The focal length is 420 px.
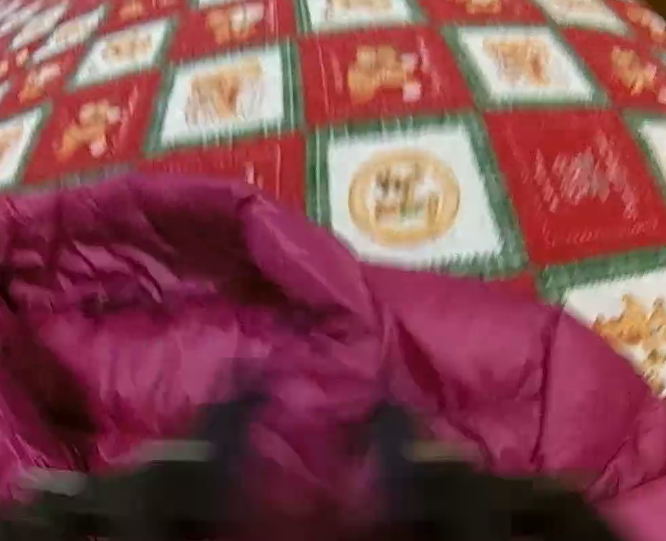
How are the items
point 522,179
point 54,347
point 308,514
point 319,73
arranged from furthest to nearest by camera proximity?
point 319,73 > point 522,179 > point 54,347 > point 308,514

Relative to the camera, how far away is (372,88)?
8.45 inches

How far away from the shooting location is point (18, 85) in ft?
0.92

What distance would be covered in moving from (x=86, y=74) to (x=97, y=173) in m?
0.13

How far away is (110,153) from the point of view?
0.21 metres

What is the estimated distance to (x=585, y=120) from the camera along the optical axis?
19.1cm

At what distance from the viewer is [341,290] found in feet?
0.43

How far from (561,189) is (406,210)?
3.04 inches

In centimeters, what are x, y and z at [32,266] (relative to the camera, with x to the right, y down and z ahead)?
(-12.4, -0.1, 14.0)

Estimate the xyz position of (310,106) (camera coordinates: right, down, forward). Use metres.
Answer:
(-0.011, -0.088, 0.213)

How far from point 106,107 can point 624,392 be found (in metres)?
0.32

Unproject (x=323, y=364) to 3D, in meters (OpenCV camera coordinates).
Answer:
(-0.003, 0.029, 0.127)

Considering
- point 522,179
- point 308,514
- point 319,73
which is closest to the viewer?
point 308,514

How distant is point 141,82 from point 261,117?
0.356 ft

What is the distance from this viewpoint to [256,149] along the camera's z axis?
7.93 inches

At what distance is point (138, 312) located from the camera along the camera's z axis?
0.14m

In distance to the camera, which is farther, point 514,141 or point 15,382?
point 514,141

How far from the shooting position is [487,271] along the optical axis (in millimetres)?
161

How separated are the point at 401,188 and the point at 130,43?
26.2 centimetres

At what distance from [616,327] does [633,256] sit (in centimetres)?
3.8

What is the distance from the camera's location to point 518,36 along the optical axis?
0.754ft

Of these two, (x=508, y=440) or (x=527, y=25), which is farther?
(x=527, y=25)

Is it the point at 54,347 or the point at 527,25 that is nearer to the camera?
the point at 54,347
